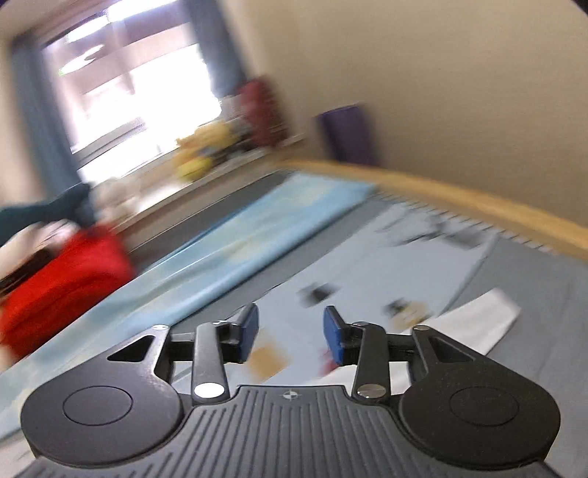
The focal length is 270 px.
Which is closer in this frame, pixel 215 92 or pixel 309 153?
pixel 309 153

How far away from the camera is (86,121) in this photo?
4.809 feet

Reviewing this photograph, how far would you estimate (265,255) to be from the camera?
674mm

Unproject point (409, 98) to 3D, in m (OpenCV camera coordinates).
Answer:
(0.460, -0.575, 0.886)

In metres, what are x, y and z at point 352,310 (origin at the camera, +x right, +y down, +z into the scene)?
(0.106, 0.110, 0.454)

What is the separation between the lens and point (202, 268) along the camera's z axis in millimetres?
723

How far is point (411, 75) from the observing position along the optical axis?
2.662 feet

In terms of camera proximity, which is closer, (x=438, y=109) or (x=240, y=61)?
(x=438, y=109)

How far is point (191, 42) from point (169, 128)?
2.384 feet

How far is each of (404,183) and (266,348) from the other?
1.786 feet

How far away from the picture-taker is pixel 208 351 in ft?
0.24

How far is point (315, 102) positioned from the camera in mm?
1269

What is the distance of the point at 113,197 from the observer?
1.07m

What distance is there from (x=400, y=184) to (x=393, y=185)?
0.93 inches

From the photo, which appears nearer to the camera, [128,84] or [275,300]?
[275,300]

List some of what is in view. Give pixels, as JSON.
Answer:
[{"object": "bed cover", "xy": [533, 294]}]

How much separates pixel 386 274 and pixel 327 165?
0.63m

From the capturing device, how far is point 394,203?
0.69 meters
